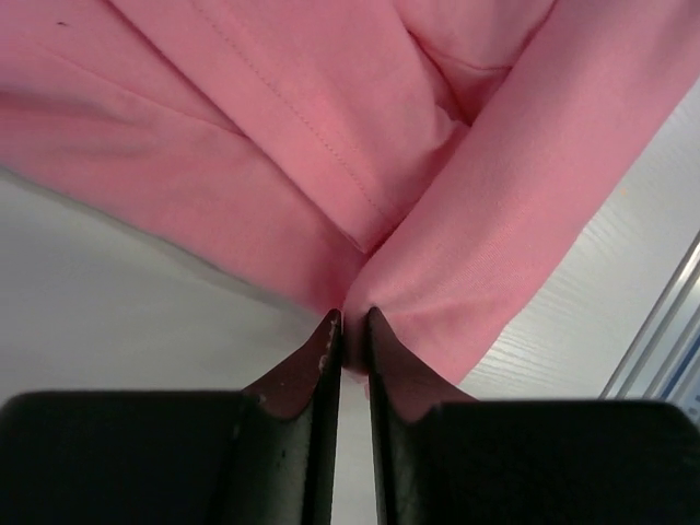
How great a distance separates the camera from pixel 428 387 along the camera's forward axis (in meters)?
0.083

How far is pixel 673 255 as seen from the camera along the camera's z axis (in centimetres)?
26.1

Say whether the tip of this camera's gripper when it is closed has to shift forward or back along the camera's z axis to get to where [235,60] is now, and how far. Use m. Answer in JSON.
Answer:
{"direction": "back", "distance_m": 0.022}

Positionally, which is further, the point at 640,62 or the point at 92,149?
the point at 640,62

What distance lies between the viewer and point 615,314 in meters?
0.257

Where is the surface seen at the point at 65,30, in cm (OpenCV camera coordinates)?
(-7.7, -6.2, 11.2)

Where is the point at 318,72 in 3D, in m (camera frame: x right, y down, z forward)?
(-0.012, -0.061, 0.136)

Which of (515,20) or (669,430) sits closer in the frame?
(669,430)

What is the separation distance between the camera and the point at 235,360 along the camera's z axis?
6.57 inches

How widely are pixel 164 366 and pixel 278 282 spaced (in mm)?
52

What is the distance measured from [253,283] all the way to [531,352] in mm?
162

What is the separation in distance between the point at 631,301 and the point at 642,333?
0.032m

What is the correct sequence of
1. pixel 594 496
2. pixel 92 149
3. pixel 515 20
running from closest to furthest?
pixel 594 496
pixel 92 149
pixel 515 20

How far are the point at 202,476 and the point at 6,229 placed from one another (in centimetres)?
13.3

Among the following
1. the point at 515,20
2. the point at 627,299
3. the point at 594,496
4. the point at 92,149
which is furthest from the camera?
the point at 627,299

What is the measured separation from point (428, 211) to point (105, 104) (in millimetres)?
103

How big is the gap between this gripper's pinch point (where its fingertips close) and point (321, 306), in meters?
0.019

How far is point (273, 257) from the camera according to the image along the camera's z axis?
15.3 cm

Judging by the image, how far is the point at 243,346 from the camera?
0.166 m

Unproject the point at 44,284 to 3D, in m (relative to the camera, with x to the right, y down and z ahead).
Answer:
(-0.098, 0.006, 0.133)

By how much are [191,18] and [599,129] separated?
14.0cm

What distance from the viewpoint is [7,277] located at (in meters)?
0.129

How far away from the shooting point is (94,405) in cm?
3.4

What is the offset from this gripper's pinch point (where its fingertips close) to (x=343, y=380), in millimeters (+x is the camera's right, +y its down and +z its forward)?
(-4, 33, 42)

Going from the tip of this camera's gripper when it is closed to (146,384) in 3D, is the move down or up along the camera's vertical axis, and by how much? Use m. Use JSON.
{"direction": "down", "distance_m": 0.025}

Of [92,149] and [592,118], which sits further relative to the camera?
[592,118]

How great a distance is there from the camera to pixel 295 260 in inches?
6.13
